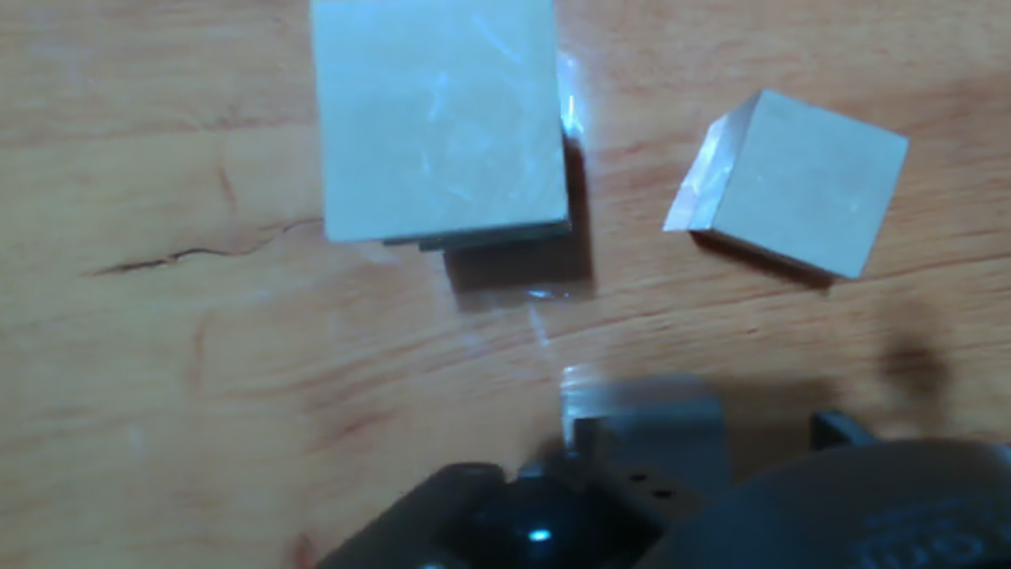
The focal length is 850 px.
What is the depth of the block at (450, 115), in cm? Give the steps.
Actual size ≈ 5.6 cm
Edges: (321, 125), (557, 108)
Size in the image = √((557 − 321)² + (125 − 108)²) = 237 px
Distance from the camera = focal length × actual size ÷ size in the image = 850 × 5.6 ÷ 237 = 20.1 cm
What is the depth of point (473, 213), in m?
0.201
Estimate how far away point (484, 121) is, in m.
0.201
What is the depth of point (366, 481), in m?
0.378
